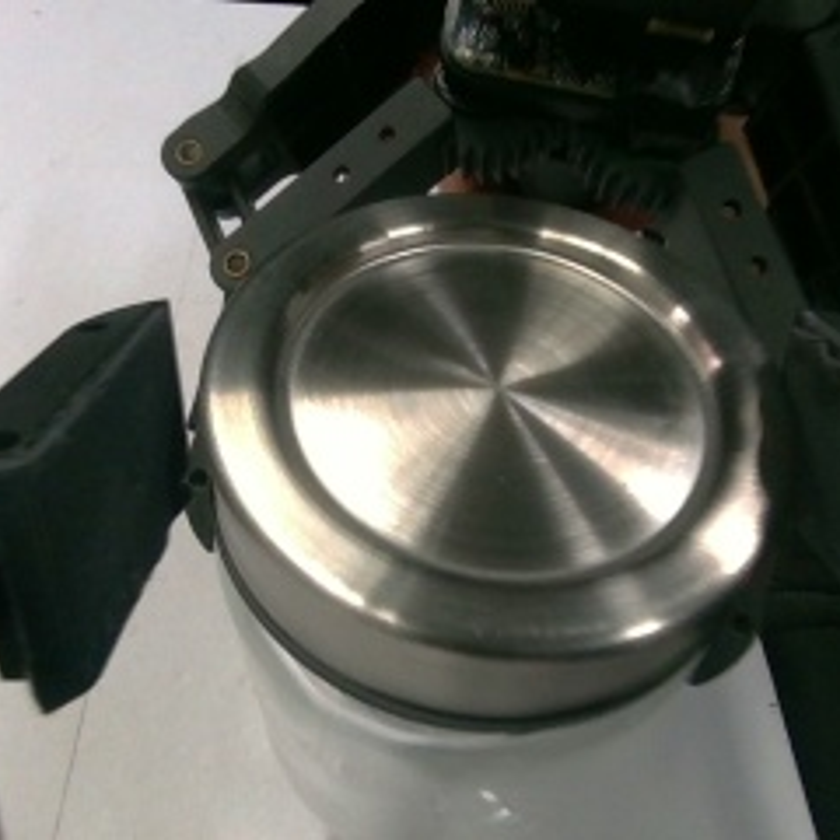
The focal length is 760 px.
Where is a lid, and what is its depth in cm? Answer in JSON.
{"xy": [484, 411], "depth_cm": 8.9}
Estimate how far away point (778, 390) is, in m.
0.094
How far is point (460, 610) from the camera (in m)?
0.074
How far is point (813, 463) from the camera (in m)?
0.089
